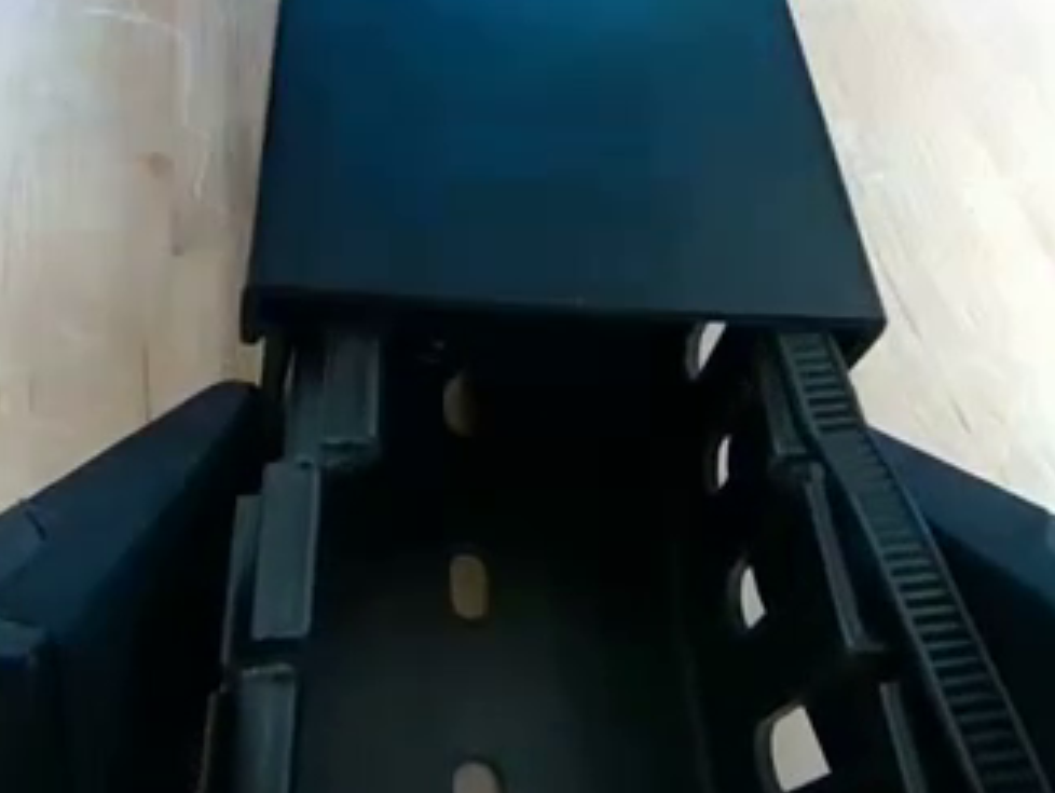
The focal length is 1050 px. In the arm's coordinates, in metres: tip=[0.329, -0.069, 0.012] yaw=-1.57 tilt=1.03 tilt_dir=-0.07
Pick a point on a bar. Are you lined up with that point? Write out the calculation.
Bar: at (538, 17)
Going straight down, the gripper lands at: (497, 435)
Offset right in the picture ~ 0.001 m
Offset up in the picture ~ 0.031 m
Picture right, in the arm's axes = (cos(yaw), sin(yaw)) = (cos(-1.57), sin(-1.57)) = (0.001, -1.000)
Picture up, in the arm's axes = (-sin(yaw), cos(yaw)) = (1.000, 0.001)
Move = offset right * picture right + offset up * picture up = 0.001 * (0.001, -1.000) + 0.031 * (1.000, 0.001) = (0.031, -0.001) m
Goal = tip + move = (0.329, -0.069) + (0.031, -0.001) = (0.360, -0.070) m
Length of the move = sqrt(0.031**2 + (-0.001)**2) = 0.031 m
Lined up (within 0.02 m)? 0.031 >= 0.02, so no
